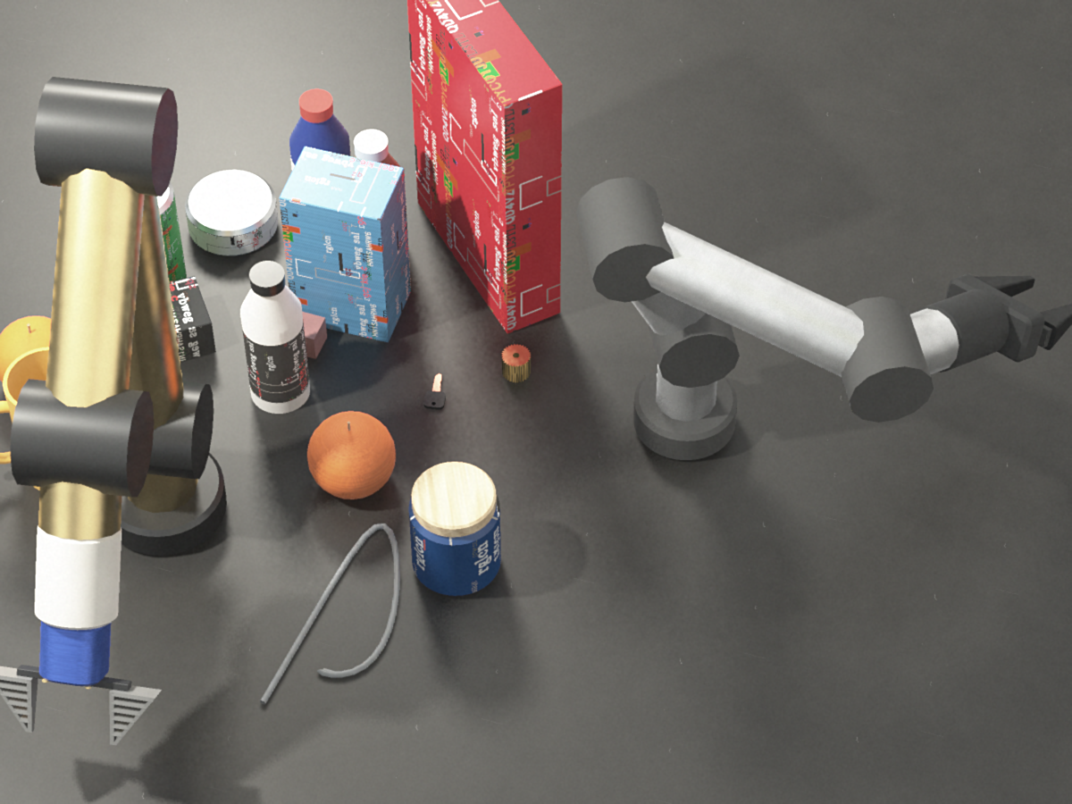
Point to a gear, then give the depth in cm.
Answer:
(515,363), 244.1 cm

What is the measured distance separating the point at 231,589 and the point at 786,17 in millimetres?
871

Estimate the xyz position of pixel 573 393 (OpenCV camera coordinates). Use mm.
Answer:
(34, -8, 2448)

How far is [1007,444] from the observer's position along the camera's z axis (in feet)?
7.91

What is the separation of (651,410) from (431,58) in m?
0.36

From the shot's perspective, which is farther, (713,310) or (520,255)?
(520,255)

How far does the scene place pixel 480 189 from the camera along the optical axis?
2.41 m

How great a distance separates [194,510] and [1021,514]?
0.71 meters

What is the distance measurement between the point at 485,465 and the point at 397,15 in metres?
0.58

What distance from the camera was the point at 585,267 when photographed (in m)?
2.54

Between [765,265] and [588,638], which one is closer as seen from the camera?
[588,638]

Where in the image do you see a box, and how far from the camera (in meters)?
(191, 320), 2.449 meters

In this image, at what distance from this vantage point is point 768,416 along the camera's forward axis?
2431 millimetres

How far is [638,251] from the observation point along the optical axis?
218.3 cm

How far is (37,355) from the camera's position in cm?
233.5

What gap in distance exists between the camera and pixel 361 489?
7.666 ft

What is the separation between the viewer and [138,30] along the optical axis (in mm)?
2747

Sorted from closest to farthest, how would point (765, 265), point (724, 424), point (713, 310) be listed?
point (713, 310) < point (724, 424) < point (765, 265)

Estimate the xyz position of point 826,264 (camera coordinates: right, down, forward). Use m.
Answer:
(0.271, -0.128, 2.546)
